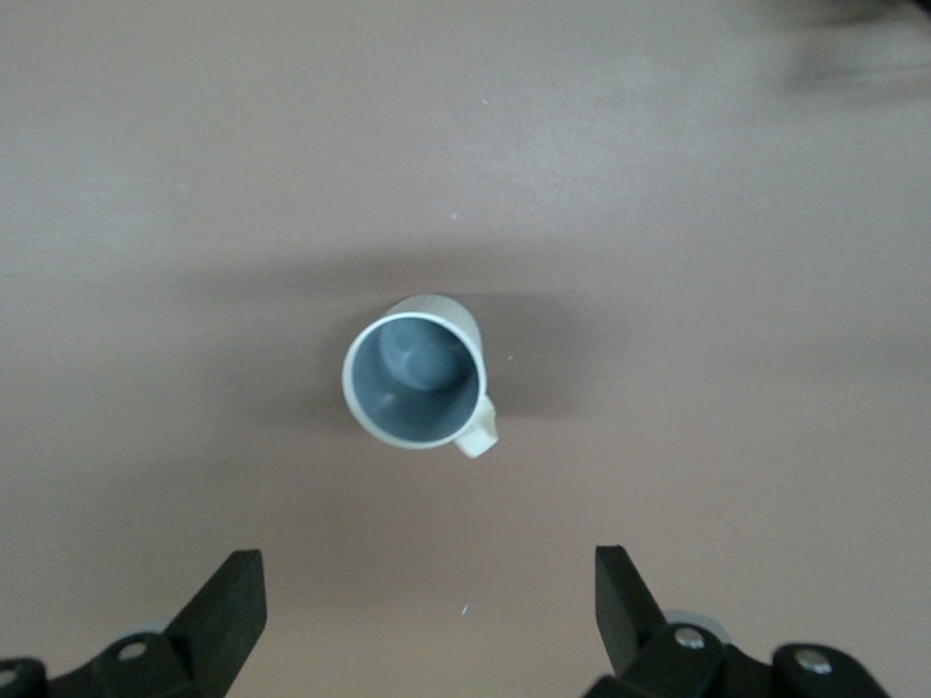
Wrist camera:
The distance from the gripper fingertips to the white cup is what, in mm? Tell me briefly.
Approximately 261 mm.
